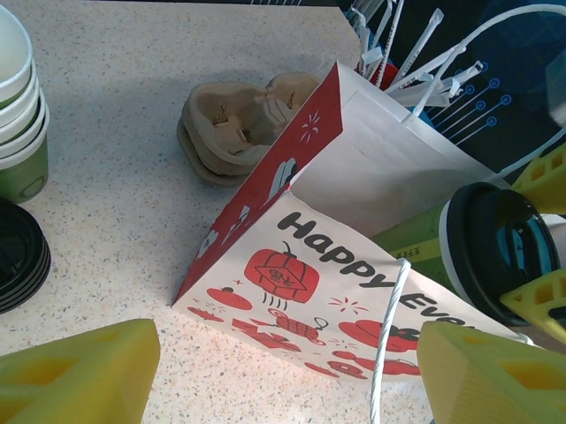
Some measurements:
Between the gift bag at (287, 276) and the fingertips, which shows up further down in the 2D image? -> the fingertips
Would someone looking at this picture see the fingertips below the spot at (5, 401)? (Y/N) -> N
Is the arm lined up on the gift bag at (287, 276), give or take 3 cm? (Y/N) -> N
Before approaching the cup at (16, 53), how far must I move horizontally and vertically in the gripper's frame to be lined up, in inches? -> left 6.8 in; up 2.5 in
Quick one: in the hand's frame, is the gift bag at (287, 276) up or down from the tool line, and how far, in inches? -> down 2.1 in
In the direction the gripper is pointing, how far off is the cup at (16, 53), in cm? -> 16.6 cm
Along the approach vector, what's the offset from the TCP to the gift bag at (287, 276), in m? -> 0.098 m
